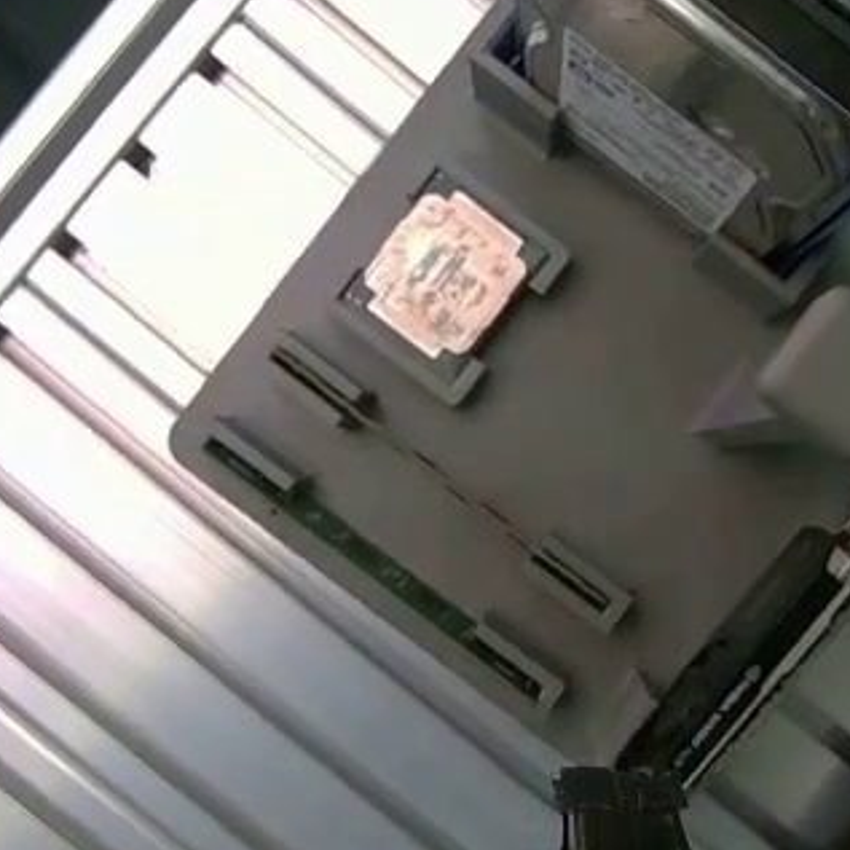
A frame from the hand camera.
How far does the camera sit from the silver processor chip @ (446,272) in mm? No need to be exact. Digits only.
346
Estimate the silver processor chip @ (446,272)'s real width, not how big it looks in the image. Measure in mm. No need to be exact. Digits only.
43
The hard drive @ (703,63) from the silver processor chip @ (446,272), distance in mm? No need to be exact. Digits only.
137
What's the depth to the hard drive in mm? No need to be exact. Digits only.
229
